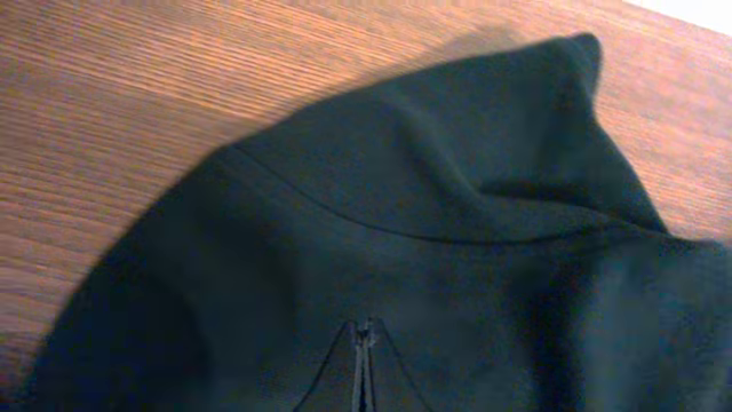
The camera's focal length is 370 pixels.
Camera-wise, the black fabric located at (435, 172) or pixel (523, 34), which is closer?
The nearer one is the black fabric located at (435, 172).
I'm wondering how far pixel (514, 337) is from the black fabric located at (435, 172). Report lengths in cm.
Around 7.8 cm.
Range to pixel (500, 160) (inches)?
It's 7.1 in away.
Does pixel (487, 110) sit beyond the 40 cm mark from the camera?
no
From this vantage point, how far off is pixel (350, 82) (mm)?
That's 177 mm.
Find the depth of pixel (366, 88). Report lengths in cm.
Looks like 17.8 cm.
